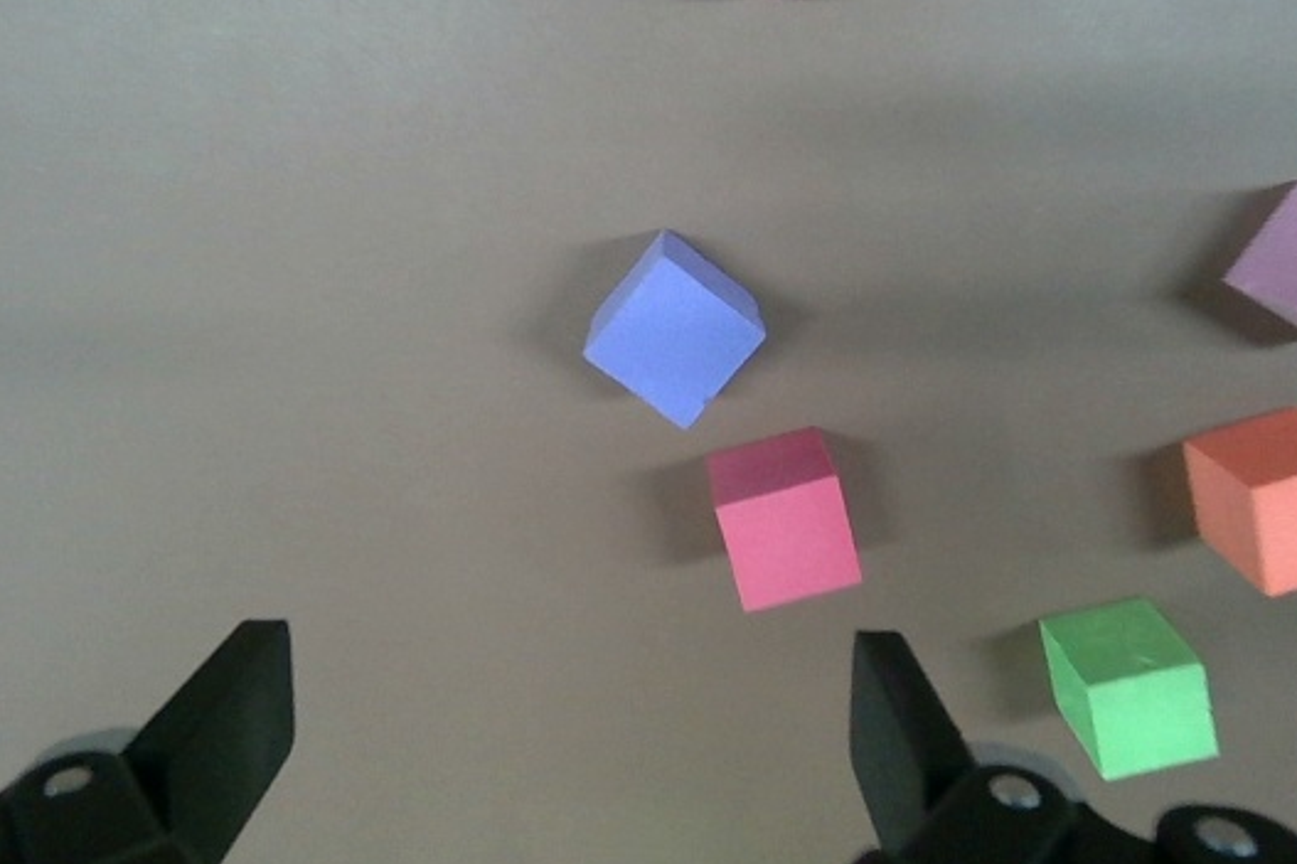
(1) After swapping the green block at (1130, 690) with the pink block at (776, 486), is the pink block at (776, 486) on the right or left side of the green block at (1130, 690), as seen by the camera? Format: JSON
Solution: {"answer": "right"}
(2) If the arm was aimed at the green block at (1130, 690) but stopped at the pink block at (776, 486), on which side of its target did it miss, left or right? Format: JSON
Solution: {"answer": "left"}
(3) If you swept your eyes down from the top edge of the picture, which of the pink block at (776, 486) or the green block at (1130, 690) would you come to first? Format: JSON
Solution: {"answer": "the pink block"}
